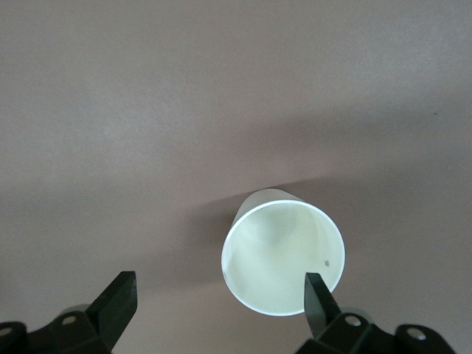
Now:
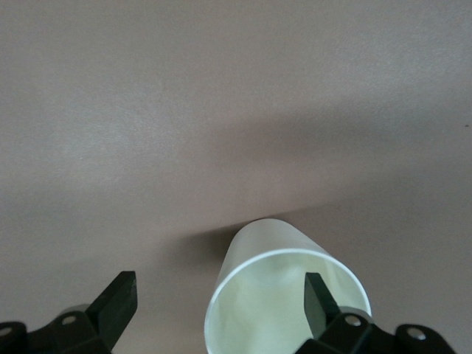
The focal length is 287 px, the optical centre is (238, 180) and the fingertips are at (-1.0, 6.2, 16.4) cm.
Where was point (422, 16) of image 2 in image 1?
[399, 23]
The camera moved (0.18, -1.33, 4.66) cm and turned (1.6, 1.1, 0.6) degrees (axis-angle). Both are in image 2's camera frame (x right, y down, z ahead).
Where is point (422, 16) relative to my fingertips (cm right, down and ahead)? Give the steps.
In image 1: (399, 23)
Lens distortion: small
With the camera's turn undone = (399, 23) rotated by (-1.6, -1.1, -0.6) degrees = (388, 33)
Parallax in x = 388 - 422 = -34 px
Pixels from centre = 388 - 238 = 150 px
Depth = (focal length * move right - pixels from centre * move ahead) / parallax = (287 * 0.18 - 150 * 4.66) / (-34) = (51.66 - 699) / (-34) = -647.34 / (-34) = 19.0 cm
Right of the camera ≈ 12.4 cm
Down from the camera ≈ -11.0 cm
From the fingertips = (right, down, depth) - fingertips = (12.4, -11.0, 19.0) - (-1.0, 6.2, 16.4) = (13.4, -17.2, 2.6) cm
Between the fingers? no
